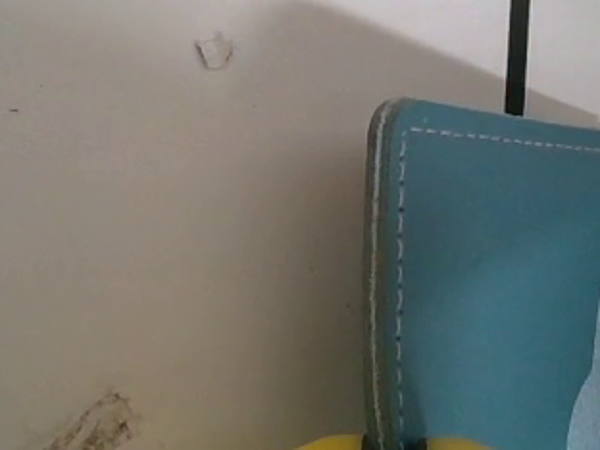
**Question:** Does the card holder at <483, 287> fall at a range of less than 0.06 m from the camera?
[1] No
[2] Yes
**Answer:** 1

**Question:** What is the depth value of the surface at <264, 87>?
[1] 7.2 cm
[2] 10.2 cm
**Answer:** 2

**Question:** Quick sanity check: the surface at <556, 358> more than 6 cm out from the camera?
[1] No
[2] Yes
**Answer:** 2

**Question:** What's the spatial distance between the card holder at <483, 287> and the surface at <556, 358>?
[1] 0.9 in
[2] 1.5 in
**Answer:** 1

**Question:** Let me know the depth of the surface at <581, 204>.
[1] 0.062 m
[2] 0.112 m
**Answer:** 2

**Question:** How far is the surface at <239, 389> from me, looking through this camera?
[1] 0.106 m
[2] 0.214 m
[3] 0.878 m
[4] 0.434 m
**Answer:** 1

